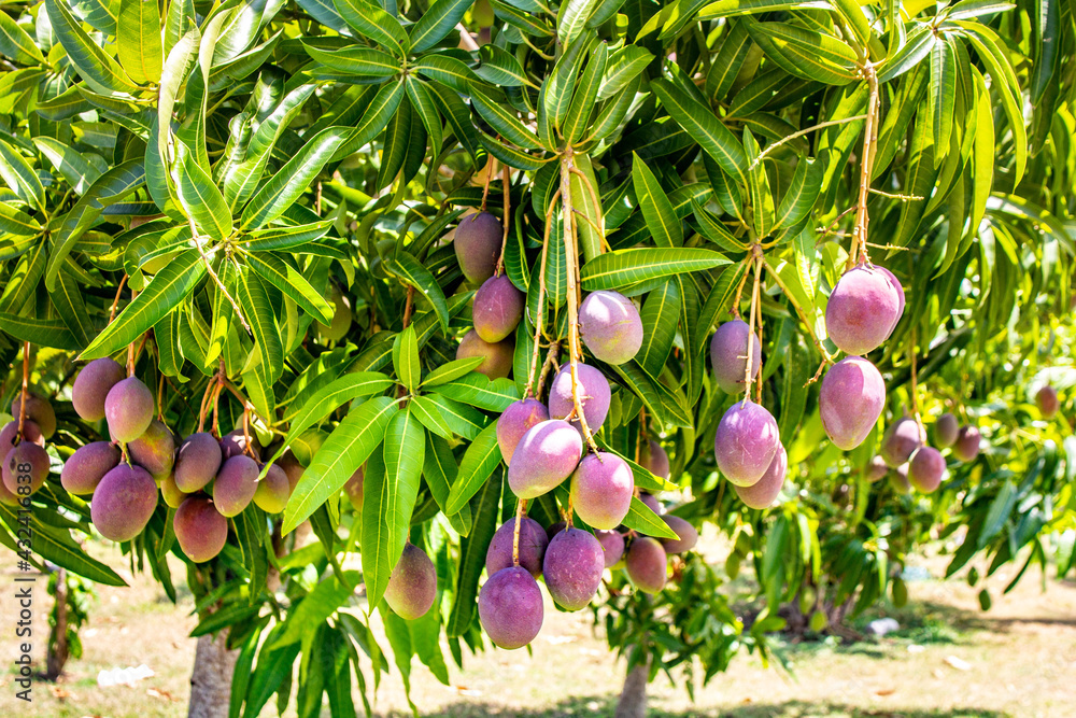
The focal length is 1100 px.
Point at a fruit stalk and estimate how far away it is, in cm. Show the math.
Position in the image: (574, 289)
Edge pixels: (567, 150), (570, 524)
Size in the image = √((570 − 567)² + (524 − 150)²) = 374 px
Actual size ≈ 43.1 cm
Distance = focal length × actual size ÷ size in the image = 1100 × 43.1 ÷ 374 = 126.8 cm
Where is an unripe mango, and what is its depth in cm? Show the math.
Position in the image: (412, 583)
Edge pixels: (407, 619), (416, 546)
Size in the image = √((416 − 407)² + (619 − 546)²) = 74 px
Actual size ≈ 9.9 cm
Distance = focal length × actual size ÷ size in the image = 1100 × 9.9 ÷ 74 = 147.2 cm
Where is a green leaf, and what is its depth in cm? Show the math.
Position in the image: (390, 502)
Edge pixels: (370, 605), (409, 409)
Size in the image = √((409 − 370)² + (605 − 409)²) = 200 px
Actual size ≈ 24.3 cm
Distance = focal length × actual size ÷ size in the image = 1100 × 24.3 ÷ 200 = 133.7 cm
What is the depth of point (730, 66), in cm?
169.2
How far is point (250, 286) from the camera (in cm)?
146.0
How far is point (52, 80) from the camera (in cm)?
190.2
